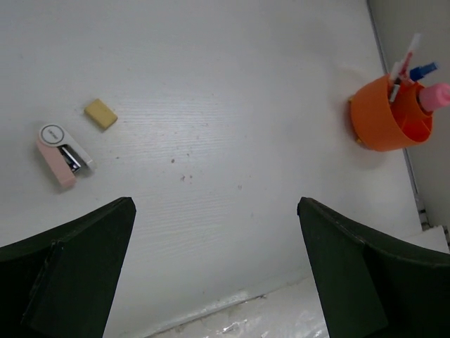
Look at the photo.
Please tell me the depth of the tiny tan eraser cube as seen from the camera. Roughly 0.325 meters from the viewpoint.
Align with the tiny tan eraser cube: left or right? Hmm, left.
